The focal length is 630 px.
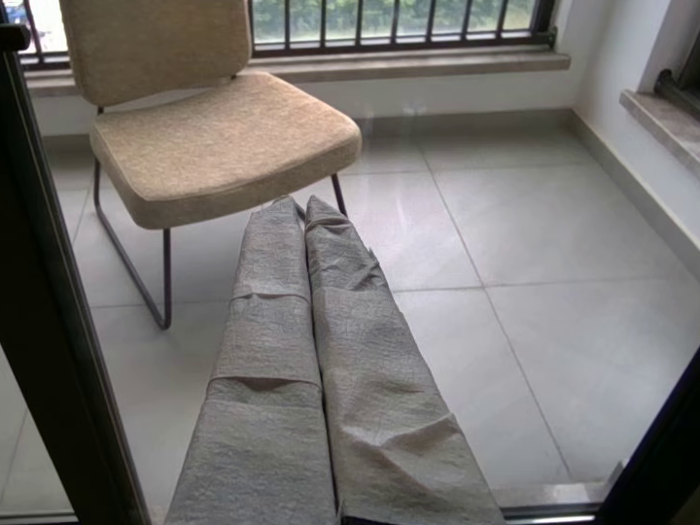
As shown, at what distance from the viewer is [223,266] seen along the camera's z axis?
1854mm

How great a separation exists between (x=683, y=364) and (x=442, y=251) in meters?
0.677

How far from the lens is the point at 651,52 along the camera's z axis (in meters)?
2.143

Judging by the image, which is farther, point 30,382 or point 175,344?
point 175,344

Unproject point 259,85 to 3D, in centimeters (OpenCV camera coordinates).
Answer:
(-28.0, -54.0, 190.8)

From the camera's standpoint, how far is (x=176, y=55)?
5.923 feet

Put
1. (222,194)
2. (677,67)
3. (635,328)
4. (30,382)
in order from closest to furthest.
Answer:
(30,382) → (222,194) → (635,328) → (677,67)

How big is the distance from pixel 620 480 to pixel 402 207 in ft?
3.980

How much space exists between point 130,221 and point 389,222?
0.847 m

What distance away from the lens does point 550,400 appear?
61.59 inches

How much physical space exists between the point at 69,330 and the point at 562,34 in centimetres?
227.1

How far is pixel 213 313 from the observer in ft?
5.612

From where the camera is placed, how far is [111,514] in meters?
0.993

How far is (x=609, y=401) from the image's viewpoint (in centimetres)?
157.8

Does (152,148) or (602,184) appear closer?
(152,148)

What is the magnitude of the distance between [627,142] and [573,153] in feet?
0.743

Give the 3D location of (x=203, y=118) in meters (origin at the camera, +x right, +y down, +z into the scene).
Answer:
(-0.413, -0.406, 1.742)

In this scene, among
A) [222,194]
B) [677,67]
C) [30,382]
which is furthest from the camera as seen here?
[677,67]

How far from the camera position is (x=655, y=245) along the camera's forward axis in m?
2.067

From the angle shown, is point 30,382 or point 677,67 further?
point 677,67

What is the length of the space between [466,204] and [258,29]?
0.987 m

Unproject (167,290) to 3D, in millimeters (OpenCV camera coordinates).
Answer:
(-462, 72, 1555)

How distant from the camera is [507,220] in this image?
213.4 centimetres
